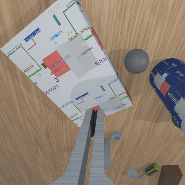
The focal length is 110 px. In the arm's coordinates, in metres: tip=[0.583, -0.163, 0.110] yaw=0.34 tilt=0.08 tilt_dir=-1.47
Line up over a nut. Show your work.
Nut: pixel (115, 134)
Going straight down, the gripper lands at: (101, 75)
Error right in the image ~ 0.033 m
Error up in the image ~ -0.171 m
Image right, in the arm's axes = (cos(yaw), sin(yaw)) = (cos(0.34), sin(0.34)) = (0.943, 0.333)
Image up, in the arm's axes = (-sin(yaw), cos(yaw)) = (-0.333, 0.943)
Move = error right * image right + error up * image up = 0.033 * (0.943, 0.333) + (-0.171) * (-0.333, 0.943) = (0.088, -0.150) m
Target = tip + move = (0.583, -0.163) + (0.088, -0.150) = (0.671, -0.313) m
Distance to move = sqrt(0.088**2 + (-0.150)**2) = 0.174 m
Lined up before the move (within 0.02 m)? 0.174 >= 0.02, so no
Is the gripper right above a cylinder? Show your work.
Cylinder: pixel (107, 153)
Going straight down, the gripper lands at: (101, 75)
Error right in the image ~ 0.012 m
Error up in the image ~ -0.200 m
Image right, in the arm's axes = (cos(yaw), sin(yaw)) = (cos(0.34), sin(0.34)) = (0.943, 0.333)
Image up, in the arm's axes = (-sin(yaw), cos(yaw)) = (-0.333, 0.943)
Move = error right * image right + error up * image up = 0.012 * (0.943, 0.333) + (-0.200) * (-0.333, 0.943) = (0.078, -0.185) m
Target = tip + move = (0.583, -0.163) + (0.078, -0.185) = (0.661, -0.348) m
Distance to move = sqrt(0.078**2 + (-0.185)**2) = 0.201 m
Lined up (within 0.02 m)? 0.201 >= 0.02, so no
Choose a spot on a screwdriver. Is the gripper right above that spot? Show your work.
Screwdriver: pixel (150, 170)
Going straight down, the gripper lands at: (101, 75)
Error right in the image ~ 0.160 m
Error up in the image ~ -0.343 m
Image right, in the arm's axes = (cos(yaw), sin(yaw)) = (cos(0.34), sin(0.34)) = (0.943, 0.333)
Image up, in the arm's axes = (-sin(yaw), cos(yaw)) = (-0.333, 0.943)
Move = error right * image right + error up * image up = 0.160 * (0.943, 0.333) + (-0.343) * (-0.333, 0.943) = (0.265, -0.270) m
Target = tip + move = (0.583, -0.163) + (0.265, -0.270) = (0.848, -0.433) m
Distance to move = sqrt(0.265**2 + (-0.270)**2) = 0.378 m
Lined up (within 0.02 m)? 0.378 >= 0.02, so no
